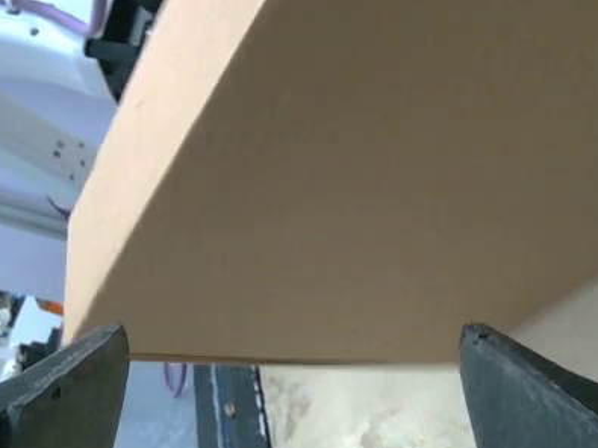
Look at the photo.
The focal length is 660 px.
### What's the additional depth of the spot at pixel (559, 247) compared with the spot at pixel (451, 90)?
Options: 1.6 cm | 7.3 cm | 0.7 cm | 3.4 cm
7.3 cm

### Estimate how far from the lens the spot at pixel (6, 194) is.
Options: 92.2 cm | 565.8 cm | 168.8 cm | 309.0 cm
92.2 cm

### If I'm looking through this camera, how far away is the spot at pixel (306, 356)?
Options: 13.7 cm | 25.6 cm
25.6 cm

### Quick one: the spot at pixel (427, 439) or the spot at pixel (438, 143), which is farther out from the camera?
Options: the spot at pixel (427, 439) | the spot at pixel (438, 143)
the spot at pixel (427, 439)

